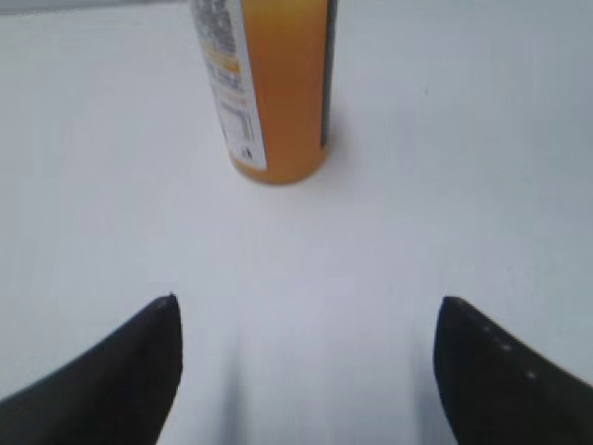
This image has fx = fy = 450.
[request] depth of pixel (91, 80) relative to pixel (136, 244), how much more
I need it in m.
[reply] 0.046
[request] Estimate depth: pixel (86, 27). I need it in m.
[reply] 0.279
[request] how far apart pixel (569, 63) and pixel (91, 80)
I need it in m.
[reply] 0.269
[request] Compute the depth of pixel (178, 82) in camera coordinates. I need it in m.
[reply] 0.258
